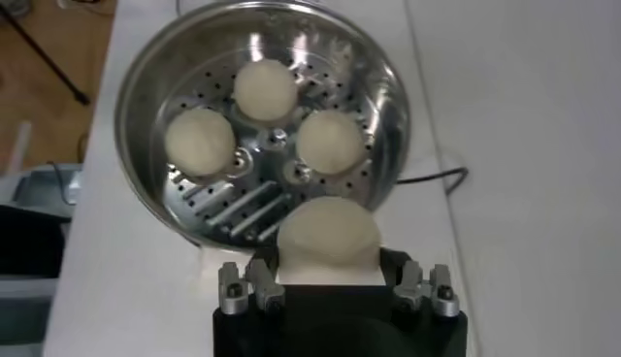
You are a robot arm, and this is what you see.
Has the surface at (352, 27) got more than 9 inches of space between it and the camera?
yes

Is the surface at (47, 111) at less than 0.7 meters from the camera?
no

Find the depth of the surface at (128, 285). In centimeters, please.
45

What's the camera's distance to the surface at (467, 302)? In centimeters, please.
49

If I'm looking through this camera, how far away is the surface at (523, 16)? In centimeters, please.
38

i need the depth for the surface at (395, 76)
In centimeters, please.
35

